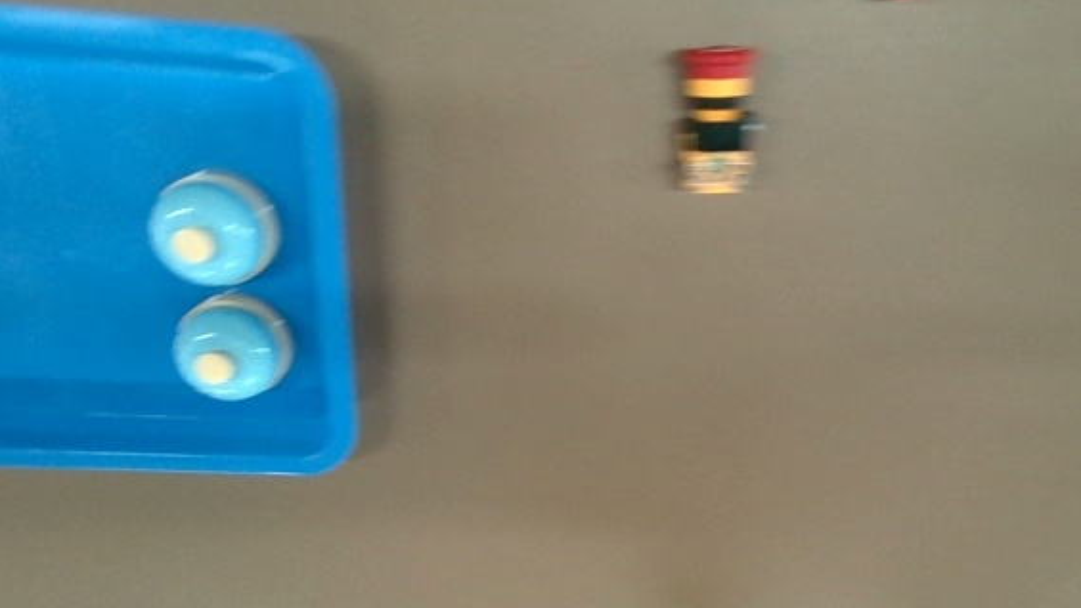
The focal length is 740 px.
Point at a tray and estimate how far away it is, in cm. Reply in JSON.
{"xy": [113, 442], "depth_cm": 47.3}
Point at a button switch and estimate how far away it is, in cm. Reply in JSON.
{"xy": [213, 230], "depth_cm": 40.0}
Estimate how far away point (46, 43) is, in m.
0.390
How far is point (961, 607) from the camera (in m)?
0.613
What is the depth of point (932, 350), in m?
0.509
